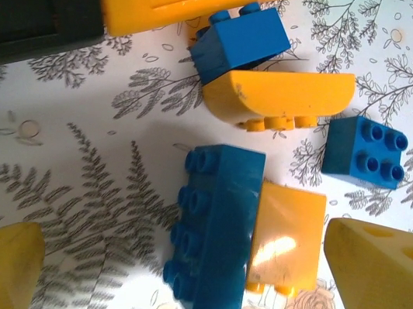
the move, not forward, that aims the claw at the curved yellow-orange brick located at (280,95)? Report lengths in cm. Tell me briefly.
Approximately 4.0 centimeters right and 2.8 centimeters up.
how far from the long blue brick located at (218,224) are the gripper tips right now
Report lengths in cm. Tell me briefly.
2.2 centimeters from the fingertips.
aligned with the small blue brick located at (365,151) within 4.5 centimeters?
No
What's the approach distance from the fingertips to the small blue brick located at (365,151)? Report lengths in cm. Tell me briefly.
Something like 6.0 centimeters.
